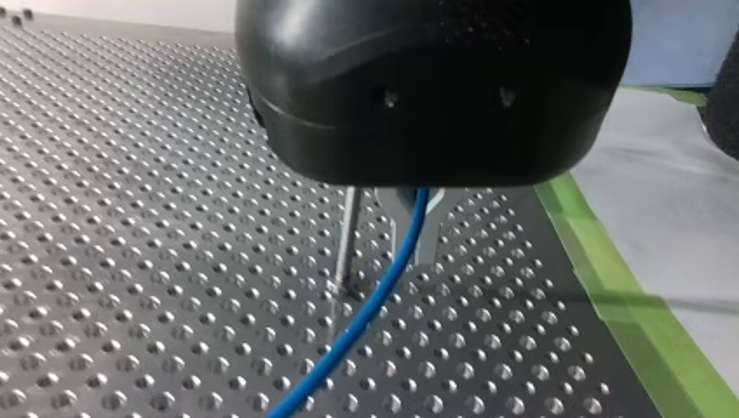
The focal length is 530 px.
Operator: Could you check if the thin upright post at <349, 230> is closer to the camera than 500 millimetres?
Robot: Yes.
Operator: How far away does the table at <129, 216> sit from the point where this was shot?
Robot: About 332 millimetres.
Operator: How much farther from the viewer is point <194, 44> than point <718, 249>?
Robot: About 205 millimetres.
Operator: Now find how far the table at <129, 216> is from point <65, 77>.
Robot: About 243 millimetres.
